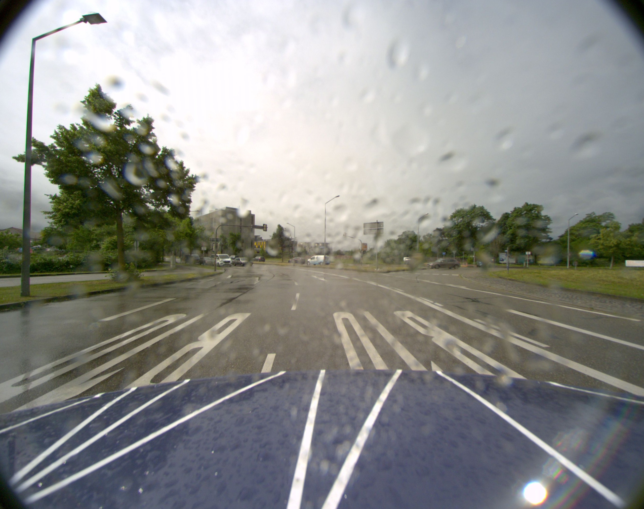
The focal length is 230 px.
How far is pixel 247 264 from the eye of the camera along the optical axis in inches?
1421

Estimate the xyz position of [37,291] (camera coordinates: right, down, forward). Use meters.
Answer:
(-12.71, 1.55, 10.06)

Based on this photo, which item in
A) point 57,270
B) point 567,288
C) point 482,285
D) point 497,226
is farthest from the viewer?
point 497,226

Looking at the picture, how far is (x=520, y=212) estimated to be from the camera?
5637 cm

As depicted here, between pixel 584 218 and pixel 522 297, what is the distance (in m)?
91.3

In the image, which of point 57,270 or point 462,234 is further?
point 462,234

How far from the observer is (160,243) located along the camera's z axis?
30.5 meters

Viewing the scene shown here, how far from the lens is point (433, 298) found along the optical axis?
888 centimetres

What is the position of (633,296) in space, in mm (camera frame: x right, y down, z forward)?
(11179, 1429, 8157)

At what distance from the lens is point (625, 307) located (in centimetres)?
690

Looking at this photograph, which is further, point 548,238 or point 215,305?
point 548,238

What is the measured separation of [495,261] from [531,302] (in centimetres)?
6431

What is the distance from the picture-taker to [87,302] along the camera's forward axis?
8.54 metres

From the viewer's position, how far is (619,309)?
660cm

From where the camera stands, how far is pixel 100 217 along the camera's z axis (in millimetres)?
11560

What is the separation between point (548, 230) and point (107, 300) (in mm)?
92369

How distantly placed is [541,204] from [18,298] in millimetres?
80366

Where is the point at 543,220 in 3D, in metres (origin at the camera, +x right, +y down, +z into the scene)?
(65.44, -10.93, 67.18)

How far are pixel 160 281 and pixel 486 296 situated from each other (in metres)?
18.0

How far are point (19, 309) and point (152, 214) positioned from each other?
8946 millimetres

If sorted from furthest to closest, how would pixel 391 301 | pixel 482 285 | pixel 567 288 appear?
pixel 482 285 → pixel 567 288 → pixel 391 301

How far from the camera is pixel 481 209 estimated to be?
73788mm
